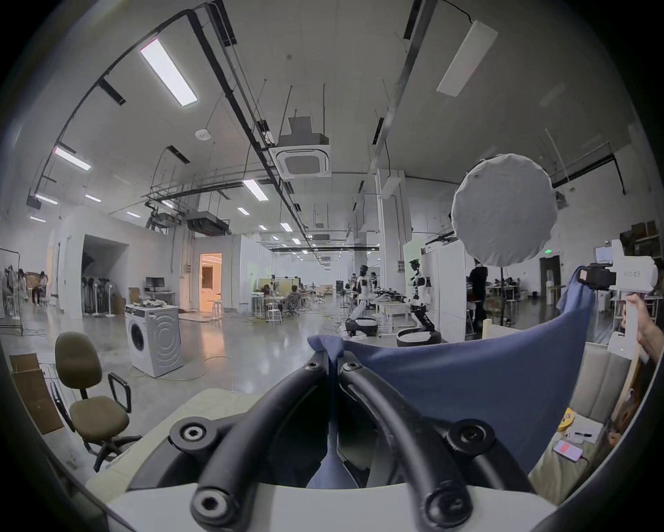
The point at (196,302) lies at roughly 6283 mm from the camera.
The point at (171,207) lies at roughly 5385 mm from the camera.
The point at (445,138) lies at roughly 4303 mm from the camera.
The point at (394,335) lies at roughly 3886 mm from the camera.
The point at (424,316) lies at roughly 2876 mm from the camera.
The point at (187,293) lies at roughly 6126 mm from the camera.
